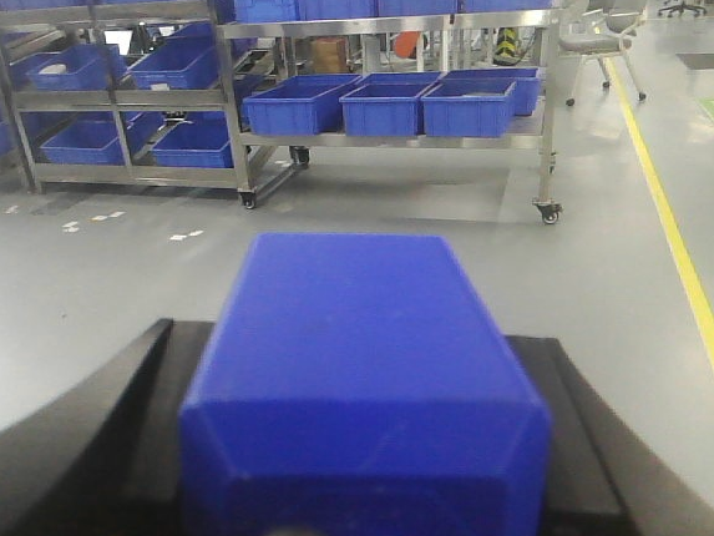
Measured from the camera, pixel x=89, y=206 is 3.21 metres away.
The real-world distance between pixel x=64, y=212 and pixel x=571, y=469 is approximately 3.43 metres.
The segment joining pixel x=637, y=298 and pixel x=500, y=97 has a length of 0.94 metres.
